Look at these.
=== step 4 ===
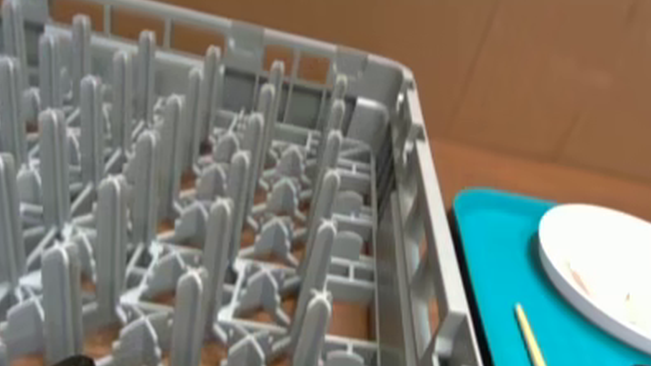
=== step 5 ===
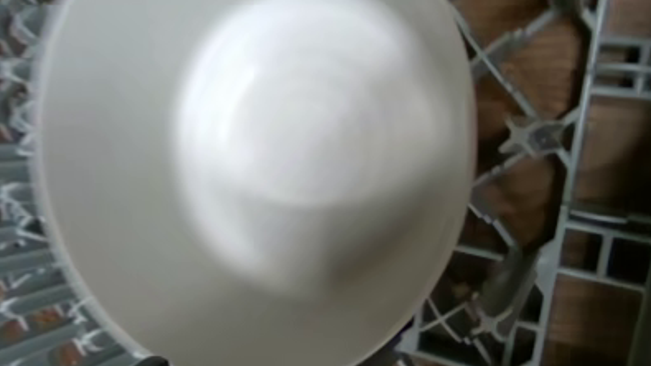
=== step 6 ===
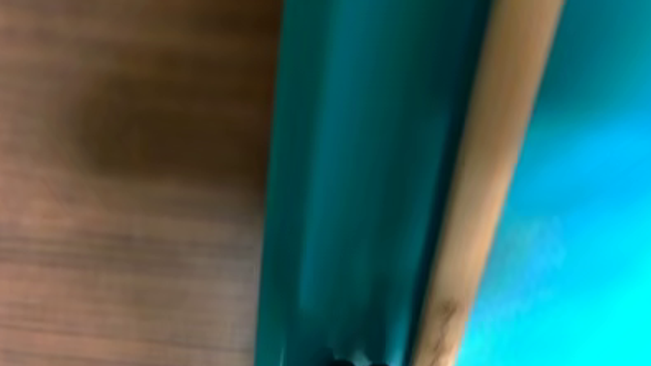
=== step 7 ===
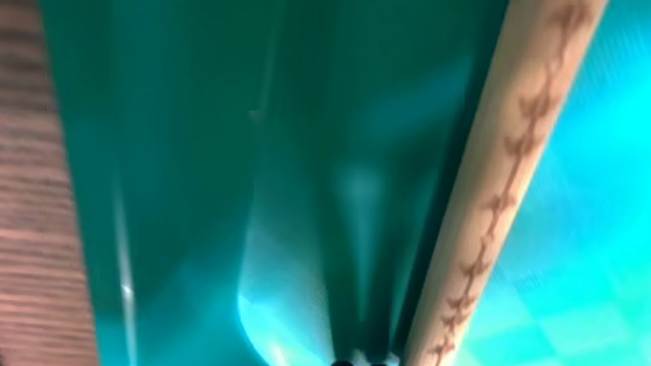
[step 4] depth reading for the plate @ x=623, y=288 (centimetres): 42.1
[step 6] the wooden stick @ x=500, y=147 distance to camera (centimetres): 7.4
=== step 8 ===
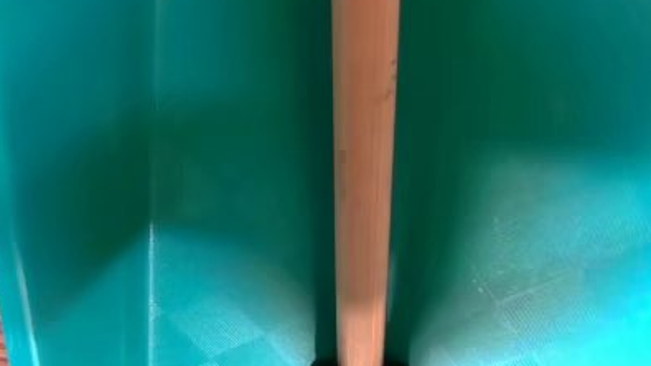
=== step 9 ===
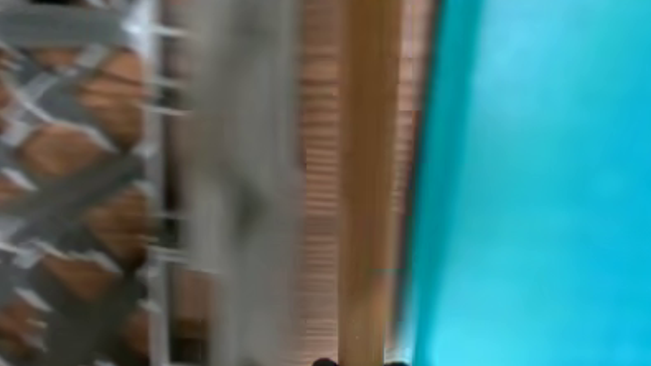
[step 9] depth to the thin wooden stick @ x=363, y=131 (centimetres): 7.4
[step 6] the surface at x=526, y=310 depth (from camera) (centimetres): 9.2
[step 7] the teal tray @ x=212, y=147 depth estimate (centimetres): 7.0
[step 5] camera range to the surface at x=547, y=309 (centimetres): 21.2
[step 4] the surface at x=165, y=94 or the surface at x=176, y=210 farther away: surface at x=165, y=94
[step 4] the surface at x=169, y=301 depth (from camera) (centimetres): 32.1
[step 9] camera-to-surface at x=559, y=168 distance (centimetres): 21.7
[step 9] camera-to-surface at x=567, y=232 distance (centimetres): 22.4
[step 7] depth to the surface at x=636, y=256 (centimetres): 7.8
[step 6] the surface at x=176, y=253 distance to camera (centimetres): 9.4
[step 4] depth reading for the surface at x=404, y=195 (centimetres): 34.5
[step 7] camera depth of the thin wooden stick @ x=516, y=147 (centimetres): 6.5
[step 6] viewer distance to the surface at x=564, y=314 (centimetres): 9.1
